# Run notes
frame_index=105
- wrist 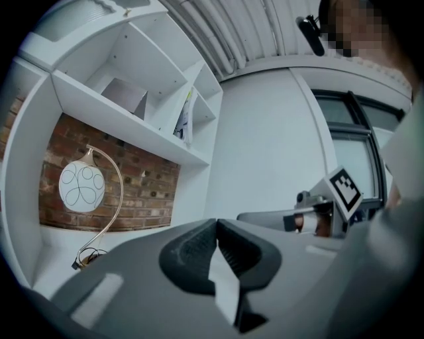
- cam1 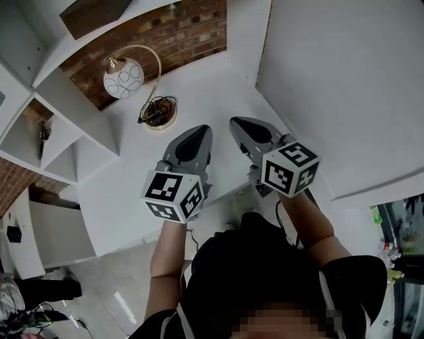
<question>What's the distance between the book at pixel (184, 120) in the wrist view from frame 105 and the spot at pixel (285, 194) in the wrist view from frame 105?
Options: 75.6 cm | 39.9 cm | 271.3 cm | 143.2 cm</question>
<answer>75.6 cm</answer>
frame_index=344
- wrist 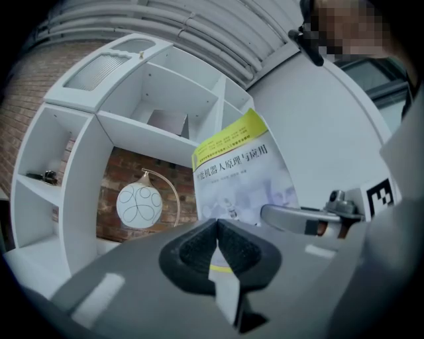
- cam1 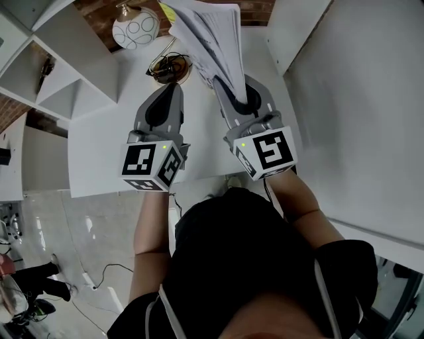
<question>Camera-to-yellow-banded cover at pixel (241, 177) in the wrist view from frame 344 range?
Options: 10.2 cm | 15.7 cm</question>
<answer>15.7 cm</answer>
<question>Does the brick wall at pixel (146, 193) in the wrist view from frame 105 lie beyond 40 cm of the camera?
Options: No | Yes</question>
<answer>Yes</answer>
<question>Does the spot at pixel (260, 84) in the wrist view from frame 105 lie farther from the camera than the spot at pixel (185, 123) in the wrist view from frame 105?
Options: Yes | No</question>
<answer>Yes</answer>
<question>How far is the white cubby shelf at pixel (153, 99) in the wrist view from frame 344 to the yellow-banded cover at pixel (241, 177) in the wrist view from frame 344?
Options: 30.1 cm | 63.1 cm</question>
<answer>63.1 cm</answer>
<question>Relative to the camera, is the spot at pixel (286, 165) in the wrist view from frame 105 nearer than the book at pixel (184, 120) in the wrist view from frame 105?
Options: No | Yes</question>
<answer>No</answer>
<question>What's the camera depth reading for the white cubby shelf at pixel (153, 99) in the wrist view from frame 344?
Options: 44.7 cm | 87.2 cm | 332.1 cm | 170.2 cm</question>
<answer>44.7 cm</answer>
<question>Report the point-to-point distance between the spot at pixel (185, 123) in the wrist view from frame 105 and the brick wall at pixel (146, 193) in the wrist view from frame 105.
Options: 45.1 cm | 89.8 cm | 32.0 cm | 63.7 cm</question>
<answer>45.1 cm</answer>
